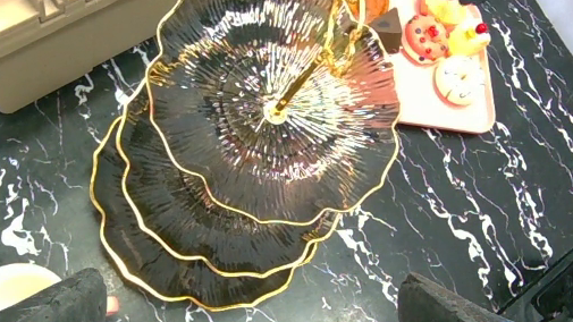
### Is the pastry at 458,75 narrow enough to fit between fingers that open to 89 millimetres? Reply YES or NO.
YES.

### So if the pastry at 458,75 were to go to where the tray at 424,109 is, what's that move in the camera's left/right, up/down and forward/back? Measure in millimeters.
left 49; down 48; back 6

